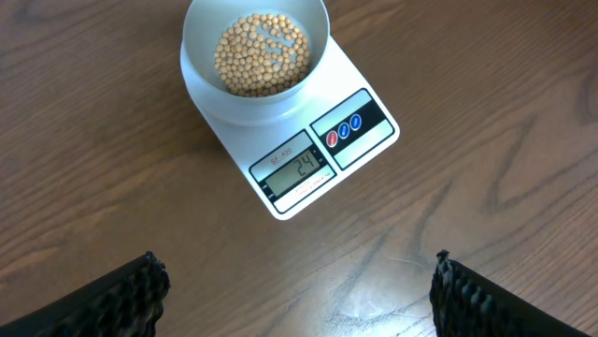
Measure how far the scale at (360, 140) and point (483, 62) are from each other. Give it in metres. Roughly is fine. 0.17 m.
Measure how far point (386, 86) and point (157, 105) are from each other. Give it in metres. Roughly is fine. 0.25 m.
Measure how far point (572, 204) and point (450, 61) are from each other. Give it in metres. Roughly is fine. 0.19 m.
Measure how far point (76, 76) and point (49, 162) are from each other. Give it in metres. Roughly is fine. 0.10 m.
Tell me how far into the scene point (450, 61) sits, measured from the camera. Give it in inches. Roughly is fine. 13 in.
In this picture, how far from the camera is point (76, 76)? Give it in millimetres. 331 mm.
